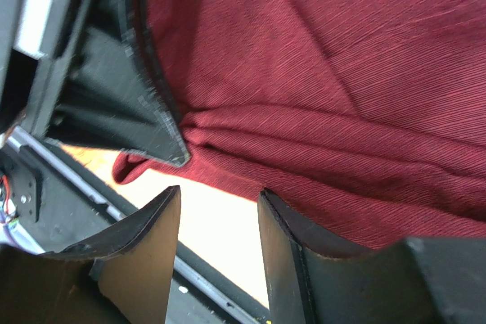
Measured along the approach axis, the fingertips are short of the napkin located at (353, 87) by 2.6 centimetres.
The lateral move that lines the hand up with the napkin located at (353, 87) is 6.1 centimetres to the right.
